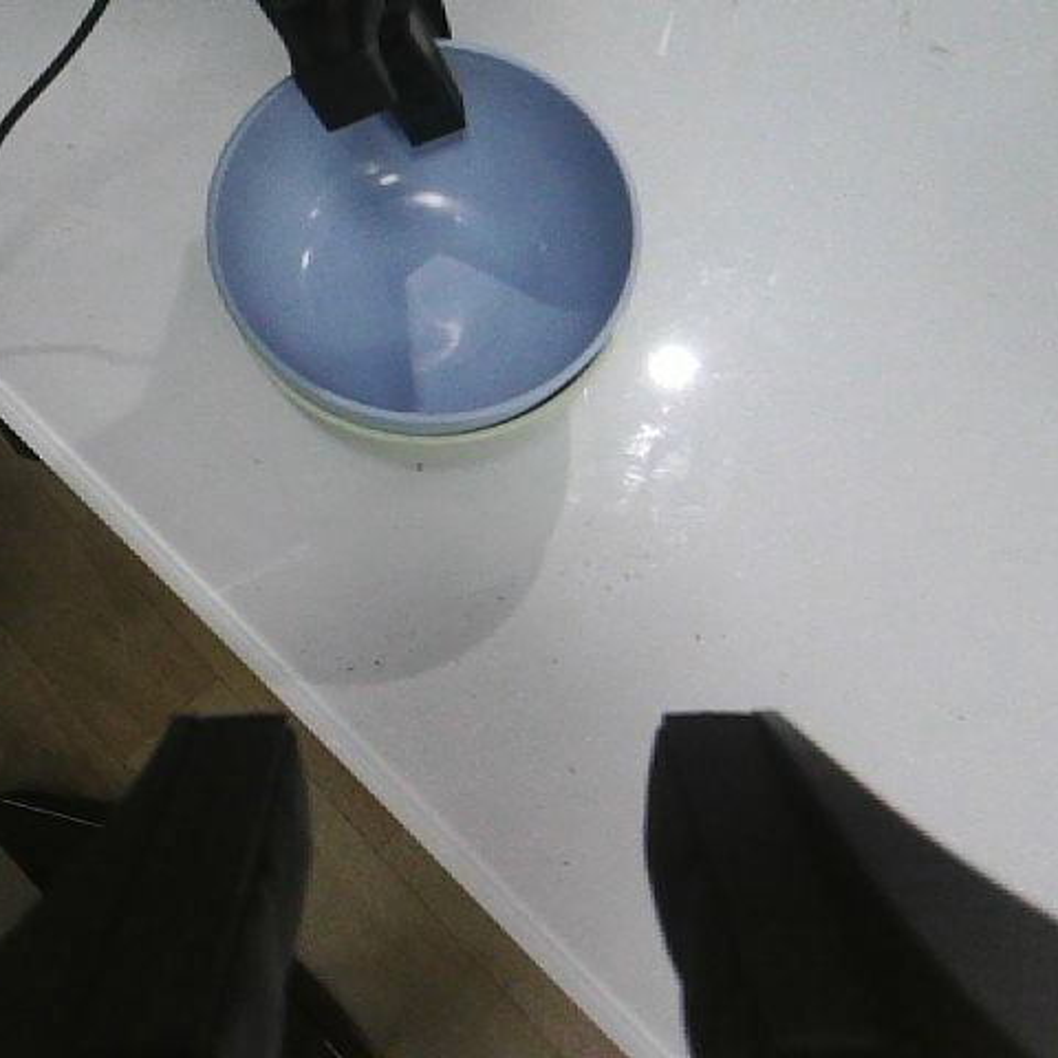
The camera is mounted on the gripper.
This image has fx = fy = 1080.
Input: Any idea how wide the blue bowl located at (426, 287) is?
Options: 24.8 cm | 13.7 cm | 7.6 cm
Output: 13.7 cm
